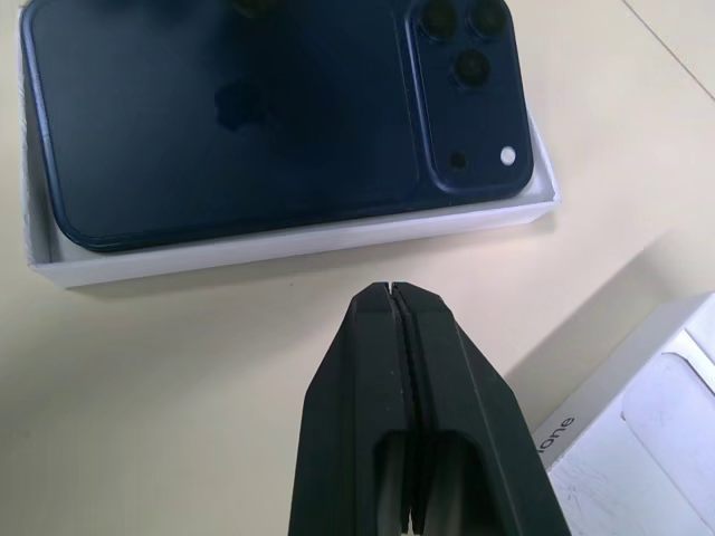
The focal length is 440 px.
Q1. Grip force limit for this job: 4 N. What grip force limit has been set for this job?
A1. 4 N

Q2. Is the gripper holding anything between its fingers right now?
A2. No, nothing

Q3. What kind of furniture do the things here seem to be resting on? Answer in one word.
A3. Table

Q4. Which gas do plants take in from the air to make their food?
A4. Carbon dioxide

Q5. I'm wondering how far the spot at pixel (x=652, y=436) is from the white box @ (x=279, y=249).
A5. ~13.8 cm

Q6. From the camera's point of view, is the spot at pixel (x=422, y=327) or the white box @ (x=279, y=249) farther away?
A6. The white box @ (x=279, y=249) lies farther out.

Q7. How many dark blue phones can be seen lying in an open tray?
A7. There is one dark blue phone.

